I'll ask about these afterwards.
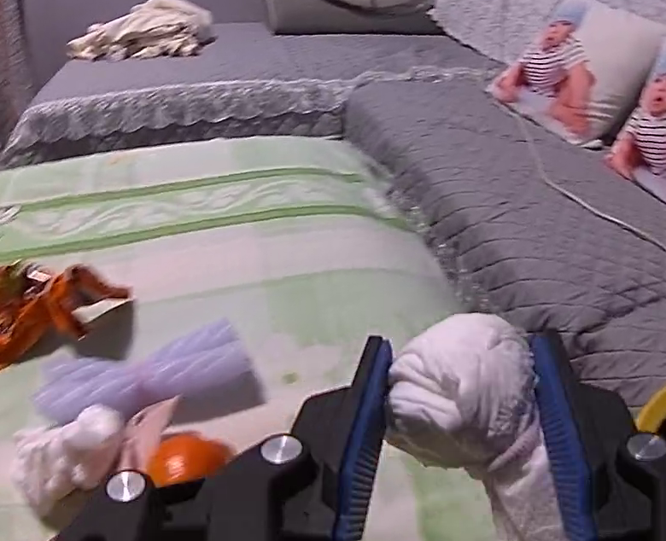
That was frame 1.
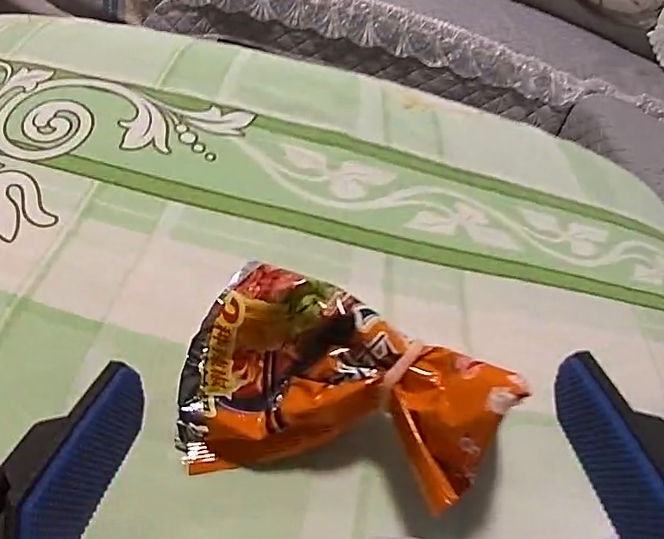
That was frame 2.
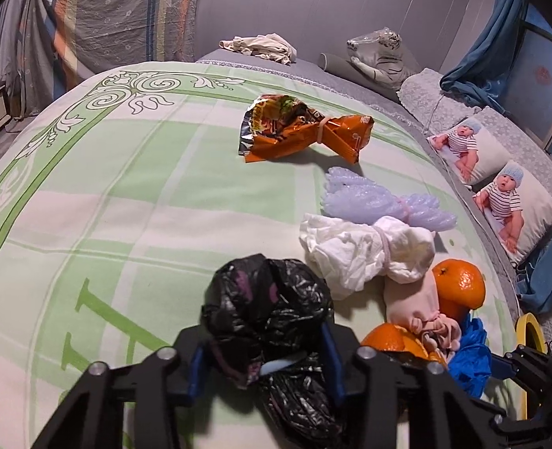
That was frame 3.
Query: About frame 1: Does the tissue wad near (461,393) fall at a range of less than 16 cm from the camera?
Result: Yes.
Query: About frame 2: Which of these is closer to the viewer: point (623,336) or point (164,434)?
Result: Of the two, point (623,336) and point (164,434), the one nearest the camera is point (164,434).
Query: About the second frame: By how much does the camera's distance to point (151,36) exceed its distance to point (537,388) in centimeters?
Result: The distance from the camera to point (151,36) exceeds that to point (537,388) by 14 cm.
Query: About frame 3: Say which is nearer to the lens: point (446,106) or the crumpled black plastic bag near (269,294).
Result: Looking at point (446,106) and the crumpled black plastic bag near (269,294), the camera sits closer to the crumpled black plastic bag near (269,294).
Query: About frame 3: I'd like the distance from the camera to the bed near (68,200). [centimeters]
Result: Measured from the camera, the bed near (68,200) is 14 cm away.
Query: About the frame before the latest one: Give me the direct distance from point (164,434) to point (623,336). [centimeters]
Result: The straight-line distance between point (164,434) and point (623,336) is 26 cm.
